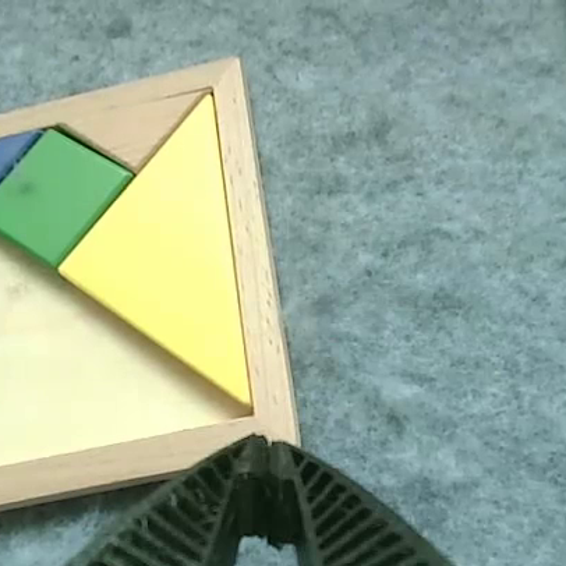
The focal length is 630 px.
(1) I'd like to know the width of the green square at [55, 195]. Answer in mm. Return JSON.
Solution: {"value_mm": 34}
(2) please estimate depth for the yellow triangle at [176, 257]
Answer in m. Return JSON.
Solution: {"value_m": 0.167}
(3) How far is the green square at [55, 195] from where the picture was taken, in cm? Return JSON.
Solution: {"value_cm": 17.9}
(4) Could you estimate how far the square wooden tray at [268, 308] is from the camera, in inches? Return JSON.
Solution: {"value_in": 6.3}
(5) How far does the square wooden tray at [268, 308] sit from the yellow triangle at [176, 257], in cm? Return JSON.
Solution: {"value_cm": 3.0}
